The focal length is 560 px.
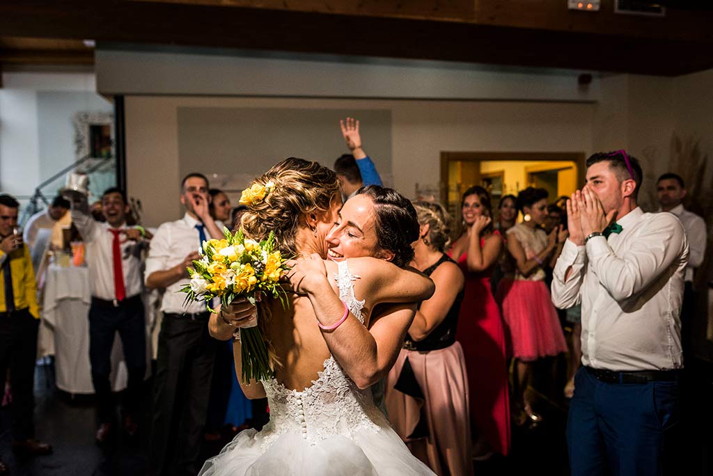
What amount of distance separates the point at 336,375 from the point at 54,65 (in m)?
12.4

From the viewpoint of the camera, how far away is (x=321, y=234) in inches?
63.2

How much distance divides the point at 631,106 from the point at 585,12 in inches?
94.4

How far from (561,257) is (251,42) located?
393 centimetres

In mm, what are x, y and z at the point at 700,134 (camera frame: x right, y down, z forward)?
(3750, -1128, 6145)

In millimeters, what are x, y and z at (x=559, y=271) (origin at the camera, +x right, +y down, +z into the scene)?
(859, 143, 2383)

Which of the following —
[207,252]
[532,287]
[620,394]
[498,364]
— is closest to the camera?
[207,252]

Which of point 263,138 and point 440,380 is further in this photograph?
point 263,138

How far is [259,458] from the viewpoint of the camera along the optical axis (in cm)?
149

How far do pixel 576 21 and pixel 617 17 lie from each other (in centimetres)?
38

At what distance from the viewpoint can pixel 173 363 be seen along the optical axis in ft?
11.1

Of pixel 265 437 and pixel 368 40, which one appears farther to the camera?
pixel 368 40

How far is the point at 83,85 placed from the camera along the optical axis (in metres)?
11.8

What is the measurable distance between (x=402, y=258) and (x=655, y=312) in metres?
1.14

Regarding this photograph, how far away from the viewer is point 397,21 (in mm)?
4438

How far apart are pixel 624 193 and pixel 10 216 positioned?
11.8 ft

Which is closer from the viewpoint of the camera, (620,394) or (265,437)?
(265,437)

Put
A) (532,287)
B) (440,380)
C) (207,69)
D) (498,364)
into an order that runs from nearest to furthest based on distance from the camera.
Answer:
(440,380) < (498,364) < (532,287) < (207,69)

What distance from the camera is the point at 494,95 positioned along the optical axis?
22.5 ft

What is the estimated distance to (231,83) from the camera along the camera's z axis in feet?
20.7

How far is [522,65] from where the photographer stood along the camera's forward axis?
234 inches

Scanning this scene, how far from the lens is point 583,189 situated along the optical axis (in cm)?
230

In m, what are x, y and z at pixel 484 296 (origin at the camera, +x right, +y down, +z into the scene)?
(0.81, 0.37, 3.55)
